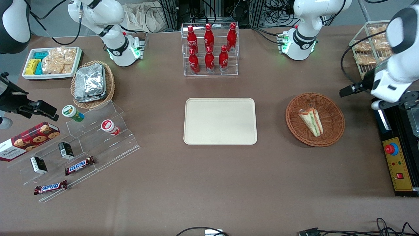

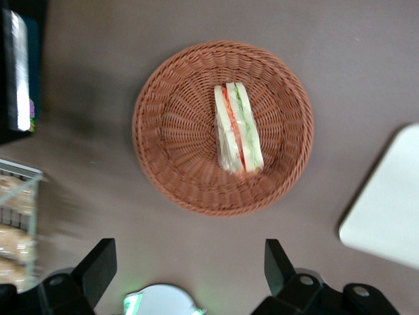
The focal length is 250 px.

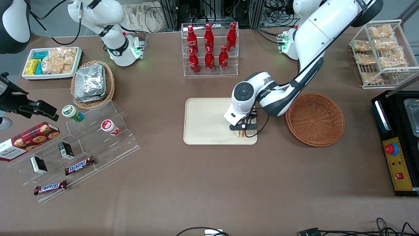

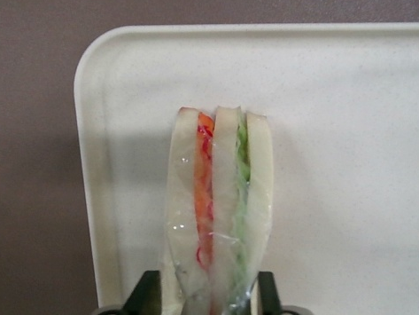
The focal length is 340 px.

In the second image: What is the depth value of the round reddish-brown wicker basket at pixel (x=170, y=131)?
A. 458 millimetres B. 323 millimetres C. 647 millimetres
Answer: A
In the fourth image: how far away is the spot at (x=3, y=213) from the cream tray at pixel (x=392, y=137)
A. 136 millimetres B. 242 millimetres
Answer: B
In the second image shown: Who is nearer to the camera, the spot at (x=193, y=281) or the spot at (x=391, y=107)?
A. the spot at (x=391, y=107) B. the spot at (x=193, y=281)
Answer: A
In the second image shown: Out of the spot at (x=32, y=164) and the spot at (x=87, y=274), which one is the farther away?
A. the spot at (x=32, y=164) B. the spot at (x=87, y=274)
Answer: A
